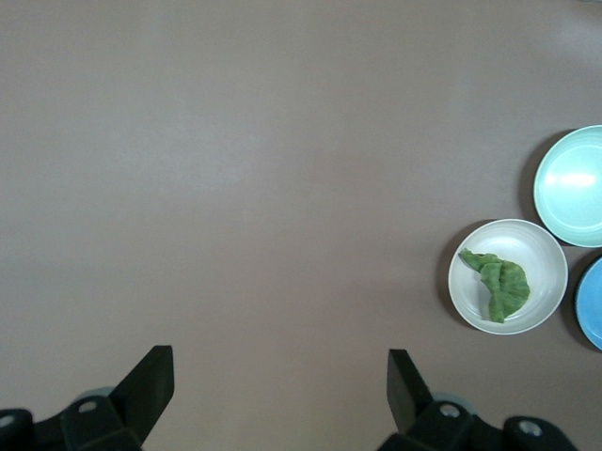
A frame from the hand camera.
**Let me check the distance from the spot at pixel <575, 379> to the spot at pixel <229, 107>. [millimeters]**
773 mm.

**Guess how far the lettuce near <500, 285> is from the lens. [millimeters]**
610 mm.

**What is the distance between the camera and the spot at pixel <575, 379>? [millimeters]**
647 mm.

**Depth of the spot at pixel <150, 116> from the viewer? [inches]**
24.4 in.

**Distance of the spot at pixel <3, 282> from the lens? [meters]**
0.655 m.

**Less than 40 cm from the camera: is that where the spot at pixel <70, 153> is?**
No.

